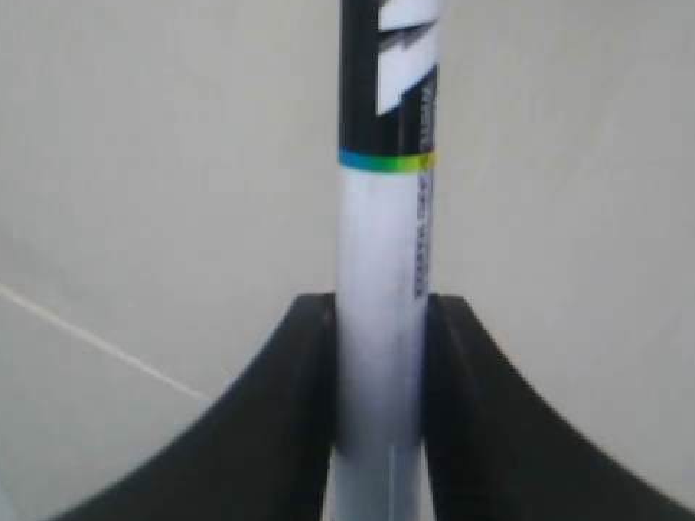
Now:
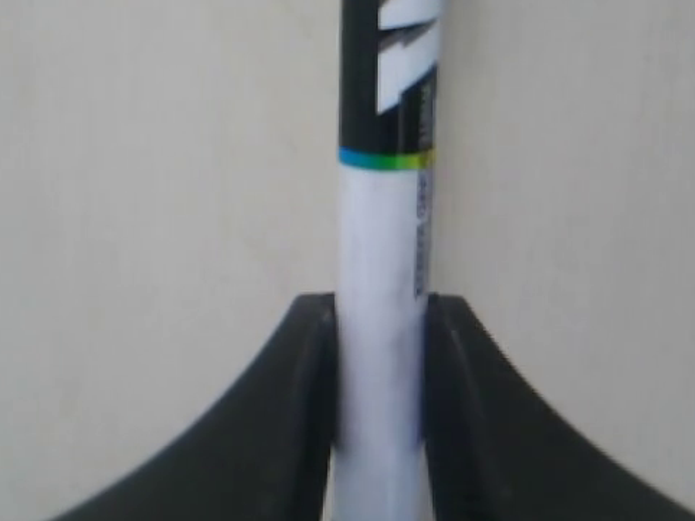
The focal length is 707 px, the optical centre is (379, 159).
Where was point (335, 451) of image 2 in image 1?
moved
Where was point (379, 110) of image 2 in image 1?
moved
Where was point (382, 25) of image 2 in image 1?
moved
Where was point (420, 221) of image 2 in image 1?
moved
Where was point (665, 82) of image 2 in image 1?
out of view
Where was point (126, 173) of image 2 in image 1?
out of view
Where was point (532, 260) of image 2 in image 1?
out of view
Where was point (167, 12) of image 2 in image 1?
out of view
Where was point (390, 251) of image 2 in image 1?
moved
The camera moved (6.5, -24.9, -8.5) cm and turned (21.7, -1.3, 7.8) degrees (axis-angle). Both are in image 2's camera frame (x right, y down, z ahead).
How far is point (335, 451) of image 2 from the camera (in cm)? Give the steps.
In image 1: it moved, so can't triangulate
Depth by eye ≈ 10.8 cm
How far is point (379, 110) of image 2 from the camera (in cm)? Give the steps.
In image 1: it moved, so can't triangulate
Depth by eye ≈ 9.5 cm
